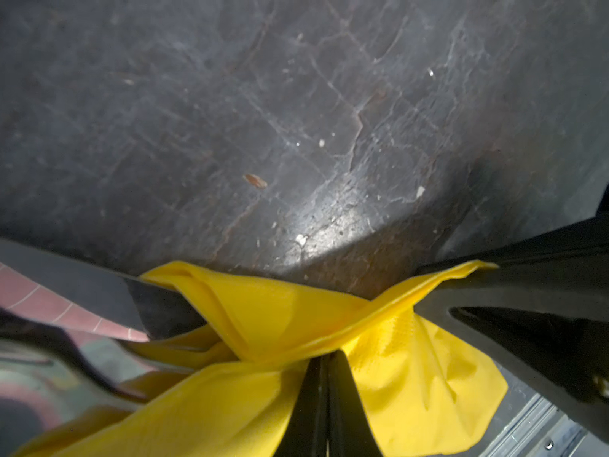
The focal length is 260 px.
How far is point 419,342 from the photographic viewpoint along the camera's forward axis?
0.108m

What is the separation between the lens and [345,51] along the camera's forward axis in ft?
0.253

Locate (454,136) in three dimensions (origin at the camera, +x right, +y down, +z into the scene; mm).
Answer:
(61, -35, 98)

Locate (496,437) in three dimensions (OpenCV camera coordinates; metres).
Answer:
(0.151, 0.153, 0.192)

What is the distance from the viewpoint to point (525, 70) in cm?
9.9

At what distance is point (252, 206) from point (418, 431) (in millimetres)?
117

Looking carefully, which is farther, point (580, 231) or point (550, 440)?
point (550, 440)

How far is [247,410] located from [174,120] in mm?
83

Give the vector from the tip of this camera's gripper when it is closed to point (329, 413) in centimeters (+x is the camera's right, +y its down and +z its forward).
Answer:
(-0.1, -0.1, -2.5)

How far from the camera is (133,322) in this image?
0.081m

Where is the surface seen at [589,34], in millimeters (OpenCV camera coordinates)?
(131, -84, 103)

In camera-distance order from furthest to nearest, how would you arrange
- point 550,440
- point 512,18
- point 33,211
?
1. point 550,440
2. point 512,18
3. point 33,211

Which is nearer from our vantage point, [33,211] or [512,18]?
[33,211]

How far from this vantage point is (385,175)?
94mm

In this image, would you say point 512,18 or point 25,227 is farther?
point 512,18

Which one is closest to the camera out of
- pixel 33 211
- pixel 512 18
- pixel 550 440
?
pixel 33 211

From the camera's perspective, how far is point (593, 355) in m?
0.078

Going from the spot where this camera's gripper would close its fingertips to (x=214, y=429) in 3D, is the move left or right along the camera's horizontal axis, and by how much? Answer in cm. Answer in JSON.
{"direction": "left", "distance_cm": 3.4}

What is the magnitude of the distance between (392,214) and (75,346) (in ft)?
0.352

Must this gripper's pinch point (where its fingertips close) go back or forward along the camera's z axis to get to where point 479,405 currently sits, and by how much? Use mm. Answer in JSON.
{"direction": "forward", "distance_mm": 32}

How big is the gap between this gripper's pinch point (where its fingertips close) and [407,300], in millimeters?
39

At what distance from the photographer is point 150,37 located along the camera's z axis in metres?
0.064

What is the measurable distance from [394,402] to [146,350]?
9.3 centimetres

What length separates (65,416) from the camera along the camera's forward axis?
3.15 inches

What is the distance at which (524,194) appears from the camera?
4.77 inches

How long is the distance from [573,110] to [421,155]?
0.094 meters

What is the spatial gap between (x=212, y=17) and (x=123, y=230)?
0.058 meters
